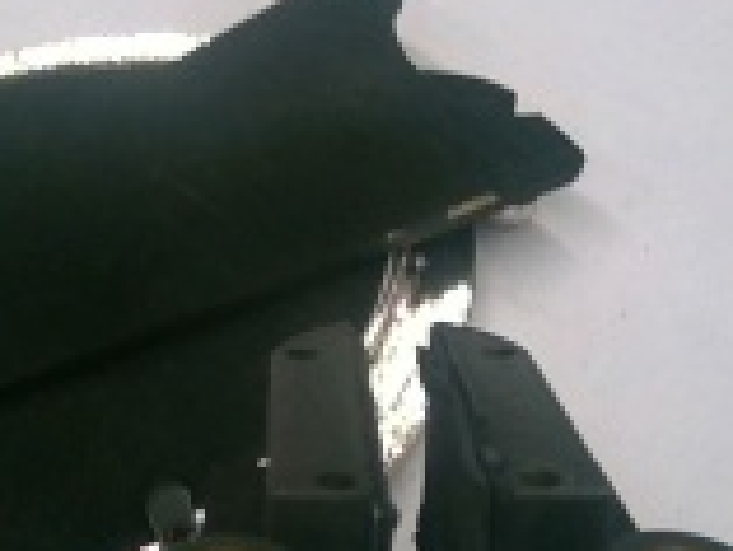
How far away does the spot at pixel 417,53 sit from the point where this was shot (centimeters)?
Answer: About 22.5 cm
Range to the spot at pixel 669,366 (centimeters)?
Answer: About 17.8 cm
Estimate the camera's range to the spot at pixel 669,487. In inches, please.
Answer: About 6.4 in
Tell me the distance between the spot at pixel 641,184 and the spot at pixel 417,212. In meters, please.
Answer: About 0.057 m
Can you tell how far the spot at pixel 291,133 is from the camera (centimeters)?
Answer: About 18.1 cm
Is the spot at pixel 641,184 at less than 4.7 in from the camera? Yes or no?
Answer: No
